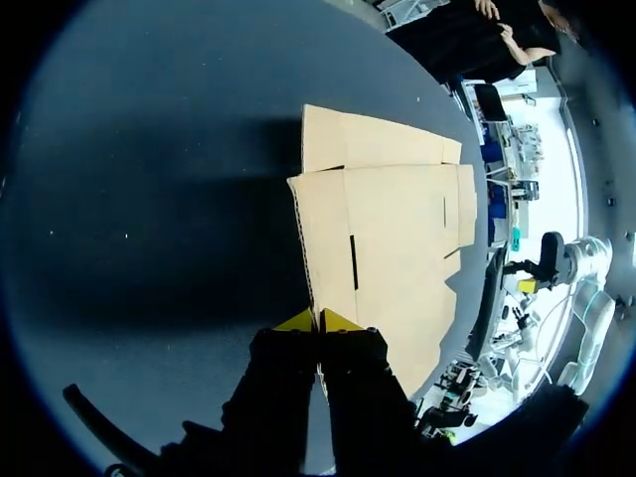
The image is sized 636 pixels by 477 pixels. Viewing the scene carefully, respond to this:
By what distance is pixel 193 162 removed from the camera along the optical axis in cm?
9.5

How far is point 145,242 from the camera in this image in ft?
0.266

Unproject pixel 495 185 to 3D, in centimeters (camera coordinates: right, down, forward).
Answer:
(335.0, -91.8, 289.1)

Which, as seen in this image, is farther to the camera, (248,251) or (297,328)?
(248,251)

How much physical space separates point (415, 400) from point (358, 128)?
0.483 metres

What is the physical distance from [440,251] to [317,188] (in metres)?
0.209

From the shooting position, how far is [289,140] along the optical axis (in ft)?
0.419

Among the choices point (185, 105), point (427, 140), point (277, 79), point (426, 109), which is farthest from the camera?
point (426, 109)

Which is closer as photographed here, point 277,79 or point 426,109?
point 277,79

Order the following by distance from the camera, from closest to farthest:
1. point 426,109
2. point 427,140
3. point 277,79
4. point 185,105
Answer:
point 185,105, point 277,79, point 427,140, point 426,109

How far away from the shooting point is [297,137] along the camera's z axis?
0.131 m

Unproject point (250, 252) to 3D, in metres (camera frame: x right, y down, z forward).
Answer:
(-0.040, 0.011, 0.117)

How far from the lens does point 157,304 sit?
0.084 meters

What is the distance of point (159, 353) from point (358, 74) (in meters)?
0.281

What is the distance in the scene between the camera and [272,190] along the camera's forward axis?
12.3 centimetres

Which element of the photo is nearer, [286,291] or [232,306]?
[232,306]

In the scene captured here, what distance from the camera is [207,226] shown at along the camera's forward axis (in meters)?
0.102

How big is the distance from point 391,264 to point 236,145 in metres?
0.157

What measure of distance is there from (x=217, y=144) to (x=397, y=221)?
0.157 m

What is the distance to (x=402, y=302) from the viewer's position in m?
0.199

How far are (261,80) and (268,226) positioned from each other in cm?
10.1

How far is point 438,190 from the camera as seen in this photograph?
0.233 meters

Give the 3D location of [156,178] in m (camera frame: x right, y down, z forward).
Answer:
(-0.086, -0.029, 0.083)
